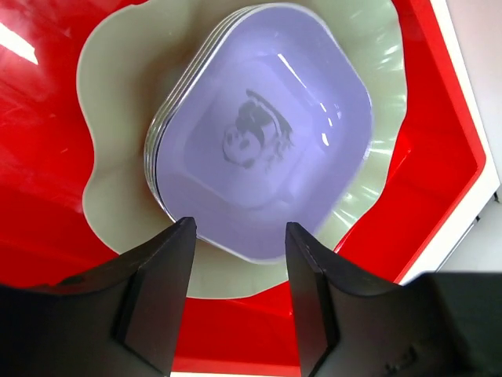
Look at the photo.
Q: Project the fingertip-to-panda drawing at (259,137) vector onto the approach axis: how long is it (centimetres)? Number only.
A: 9.1
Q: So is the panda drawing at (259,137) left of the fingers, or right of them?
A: right
